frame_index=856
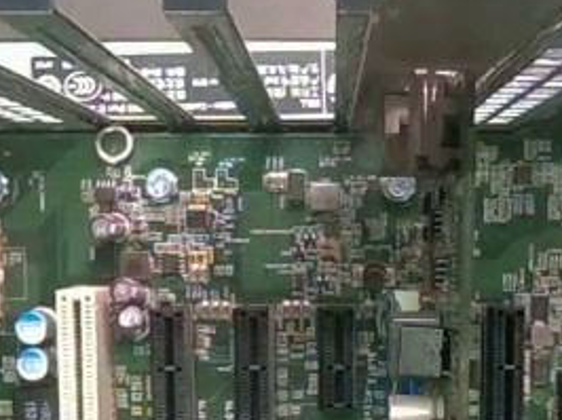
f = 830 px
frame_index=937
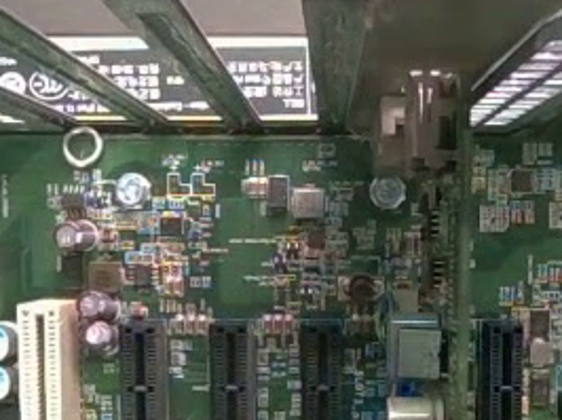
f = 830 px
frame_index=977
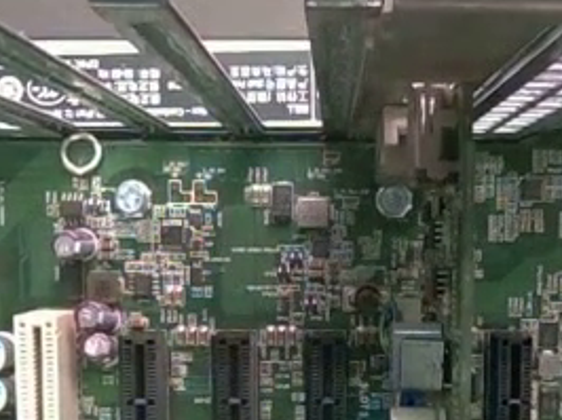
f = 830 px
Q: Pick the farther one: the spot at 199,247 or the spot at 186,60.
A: The spot at 199,247.
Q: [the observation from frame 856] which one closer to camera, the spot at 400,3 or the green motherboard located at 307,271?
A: The spot at 400,3.
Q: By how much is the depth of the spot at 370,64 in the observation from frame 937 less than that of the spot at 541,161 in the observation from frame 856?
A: 0.085 m.
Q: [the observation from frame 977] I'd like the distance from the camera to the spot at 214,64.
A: 0.114 m.
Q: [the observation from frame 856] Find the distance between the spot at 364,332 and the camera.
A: 0.205 m.
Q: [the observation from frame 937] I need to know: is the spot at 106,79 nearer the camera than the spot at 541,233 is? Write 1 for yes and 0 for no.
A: 1
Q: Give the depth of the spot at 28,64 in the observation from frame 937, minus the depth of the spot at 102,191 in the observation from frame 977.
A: -0.060 m.
